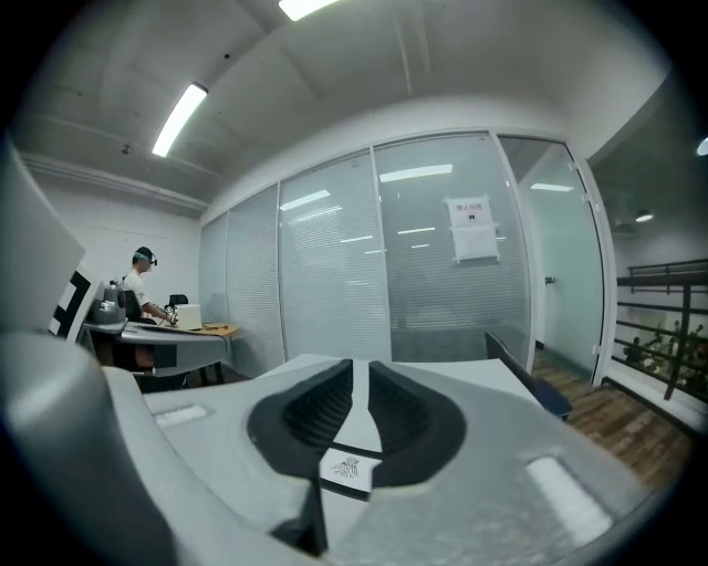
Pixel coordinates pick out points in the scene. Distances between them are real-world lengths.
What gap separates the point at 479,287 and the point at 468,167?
1046 millimetres

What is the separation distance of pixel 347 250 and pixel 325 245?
243 mm

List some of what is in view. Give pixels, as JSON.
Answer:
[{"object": "person", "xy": [136, 287]}]

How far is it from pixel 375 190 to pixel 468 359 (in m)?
1.66

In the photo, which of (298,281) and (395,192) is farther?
(298,281)

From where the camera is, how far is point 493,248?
108.0cm

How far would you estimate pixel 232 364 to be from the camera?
7.213 ft

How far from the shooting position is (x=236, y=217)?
7.151 feet

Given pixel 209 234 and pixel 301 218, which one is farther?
pixel 209 234

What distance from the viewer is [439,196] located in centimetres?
122.8

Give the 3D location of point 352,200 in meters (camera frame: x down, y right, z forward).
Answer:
(-0.761, -0.024, 1.504)

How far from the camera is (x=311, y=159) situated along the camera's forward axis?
1.71 m

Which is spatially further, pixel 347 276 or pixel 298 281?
pixel 298 281

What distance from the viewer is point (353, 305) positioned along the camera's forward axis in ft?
4.87

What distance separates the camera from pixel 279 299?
1.79 meters

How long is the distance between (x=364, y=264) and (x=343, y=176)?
0.95 m

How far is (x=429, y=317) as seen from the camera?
1.25 m

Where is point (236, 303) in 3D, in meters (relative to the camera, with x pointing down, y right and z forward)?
(0.333, -1.716, 2.119)
